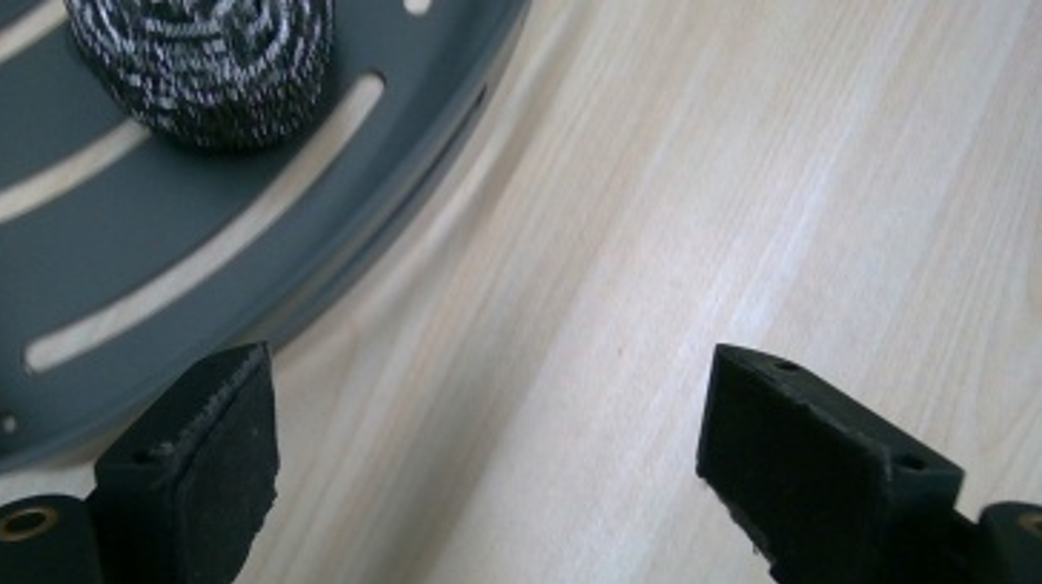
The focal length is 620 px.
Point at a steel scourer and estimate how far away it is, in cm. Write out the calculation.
Location: (204, 64)
Opposite edges: (98, 75), (327, 75)
Span in the image = 327 - 98 = 229 px
Actual span ≈ 5.0 cm
Distance = focal length * actual span / span in the image = 620 * 5.0 / 229 = 13.5 cm
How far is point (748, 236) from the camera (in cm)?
17.2
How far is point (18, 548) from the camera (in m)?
0.06
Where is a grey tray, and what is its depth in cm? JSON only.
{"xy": [44, 287], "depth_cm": 15.9}
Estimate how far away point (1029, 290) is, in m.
0.18
